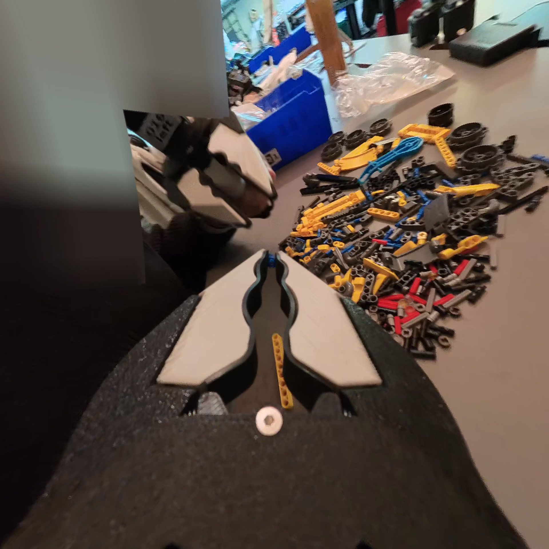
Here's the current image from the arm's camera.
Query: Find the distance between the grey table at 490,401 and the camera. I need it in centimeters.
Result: approximately 14 centimeters
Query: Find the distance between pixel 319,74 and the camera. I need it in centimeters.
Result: approximately 99 centimeters
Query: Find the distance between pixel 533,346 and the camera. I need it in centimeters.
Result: approximately 15 centimeters
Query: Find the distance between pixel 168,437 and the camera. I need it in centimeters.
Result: approximately 5 centimeters
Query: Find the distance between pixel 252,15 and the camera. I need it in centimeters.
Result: approximately 435 centimeters
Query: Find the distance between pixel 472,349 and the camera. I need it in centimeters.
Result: approximately 16 centimeters
